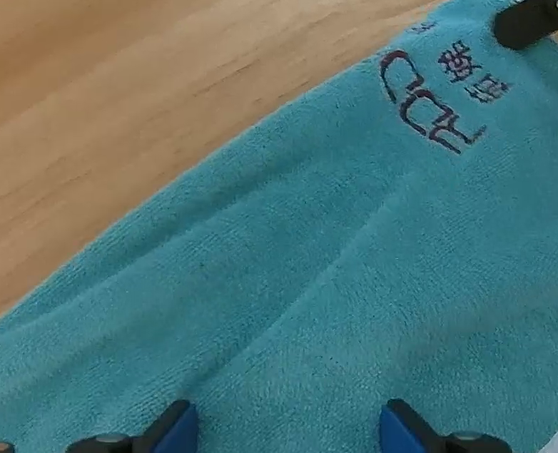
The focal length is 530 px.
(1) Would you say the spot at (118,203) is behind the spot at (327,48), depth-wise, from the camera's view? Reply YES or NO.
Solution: NO
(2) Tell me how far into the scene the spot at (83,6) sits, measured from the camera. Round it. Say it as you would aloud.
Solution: twenty-nine centimetres
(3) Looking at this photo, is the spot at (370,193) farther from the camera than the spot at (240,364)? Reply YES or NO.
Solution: YES
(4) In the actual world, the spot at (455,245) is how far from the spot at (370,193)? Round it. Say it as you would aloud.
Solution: four centimetres
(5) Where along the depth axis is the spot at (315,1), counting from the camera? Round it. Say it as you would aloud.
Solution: twenty-eight centimetres
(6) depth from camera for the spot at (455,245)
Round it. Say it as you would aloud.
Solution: nineteen centimetres
